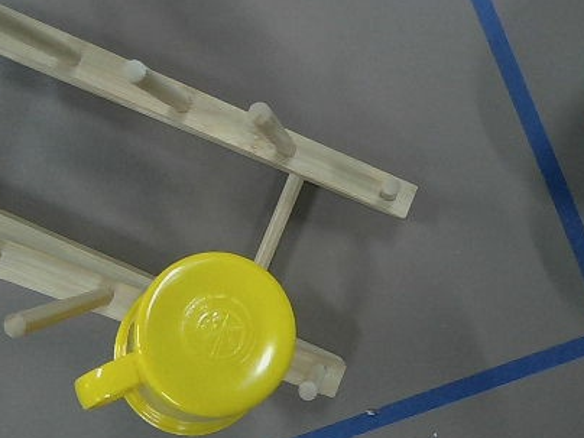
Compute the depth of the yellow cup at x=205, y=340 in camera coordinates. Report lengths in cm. 26.8 cm or so.
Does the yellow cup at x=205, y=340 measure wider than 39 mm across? yes
